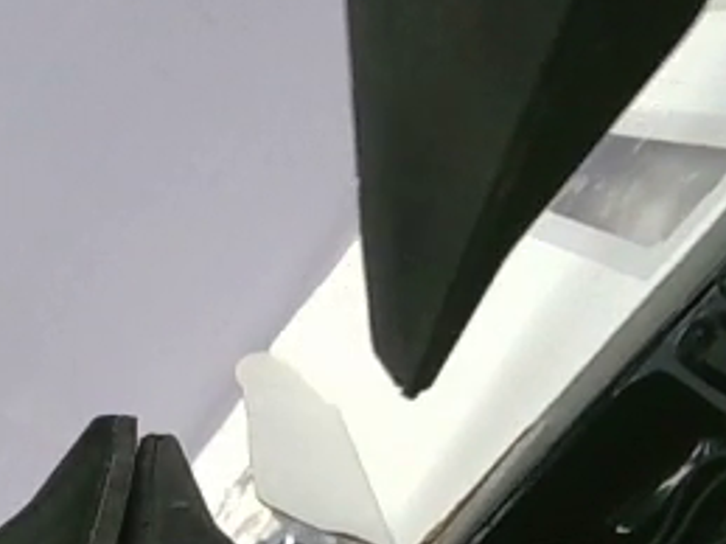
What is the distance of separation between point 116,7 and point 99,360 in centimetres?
23.0

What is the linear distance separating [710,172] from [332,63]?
1.252 ft

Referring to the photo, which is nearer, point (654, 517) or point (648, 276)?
point (654, 517)

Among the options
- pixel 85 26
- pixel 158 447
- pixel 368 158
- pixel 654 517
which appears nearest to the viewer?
pixel 158 447

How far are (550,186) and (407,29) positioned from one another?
33 mm

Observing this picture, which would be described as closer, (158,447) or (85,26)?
(158,447)

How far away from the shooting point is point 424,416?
1.571 ft

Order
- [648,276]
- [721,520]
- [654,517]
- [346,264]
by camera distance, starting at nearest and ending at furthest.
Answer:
1. [721,520]
2. [654,517]
3. [648,276]
4. [346,264]

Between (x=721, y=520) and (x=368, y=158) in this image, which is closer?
(x=368, y=158)

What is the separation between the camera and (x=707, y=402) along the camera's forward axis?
359 millimetres

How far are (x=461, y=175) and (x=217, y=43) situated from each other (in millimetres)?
592

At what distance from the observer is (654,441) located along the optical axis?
0.384 meters

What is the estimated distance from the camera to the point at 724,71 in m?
0.476

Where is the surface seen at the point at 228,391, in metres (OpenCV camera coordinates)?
(-0.094, 0.083, 0.757)

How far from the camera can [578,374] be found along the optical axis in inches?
15.47

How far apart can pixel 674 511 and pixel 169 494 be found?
0.919 feet

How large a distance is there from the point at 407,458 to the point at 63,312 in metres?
0.328

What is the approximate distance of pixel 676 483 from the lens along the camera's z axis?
14.54 inches

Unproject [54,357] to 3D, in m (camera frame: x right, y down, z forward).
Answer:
(-0.203, 0.056, 0.703)

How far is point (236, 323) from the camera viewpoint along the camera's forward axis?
75.3 centimetres

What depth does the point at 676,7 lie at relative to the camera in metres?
0.146

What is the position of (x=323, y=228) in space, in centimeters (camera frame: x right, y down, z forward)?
(-2.9, -3.0, 77.1)

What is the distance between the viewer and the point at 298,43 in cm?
74.8
